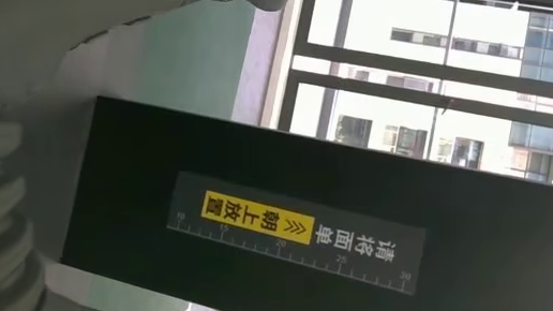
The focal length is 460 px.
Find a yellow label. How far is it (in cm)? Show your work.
Pixel: (263, 219)
Endpoints: (204, 203), (312, 231)
Apparent size = √((312 − 204)² + (231 − 203)²) = 112 px
Real size ≈ 9.3 cm
Distance = focal length × real size / apparent size = 460 × 9.3 / 112 = 38.2 cm
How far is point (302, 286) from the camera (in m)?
0.350
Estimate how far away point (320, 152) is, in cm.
36.4
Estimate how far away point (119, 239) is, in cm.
38.8
